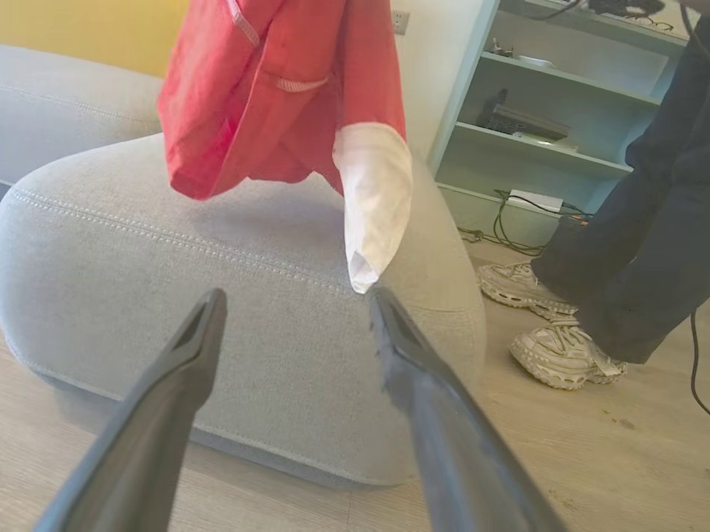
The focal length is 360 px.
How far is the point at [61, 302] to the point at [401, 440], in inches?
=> Looks like 15.2 in.
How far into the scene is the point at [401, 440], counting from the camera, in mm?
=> Its depth is about 385 mm.
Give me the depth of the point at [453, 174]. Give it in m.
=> Roughly 1.726 m.
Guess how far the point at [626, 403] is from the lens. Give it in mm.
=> It's about 912 mm away.
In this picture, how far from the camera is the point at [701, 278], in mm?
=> About 717 mm from the camera.
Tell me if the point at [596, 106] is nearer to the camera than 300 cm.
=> Yes
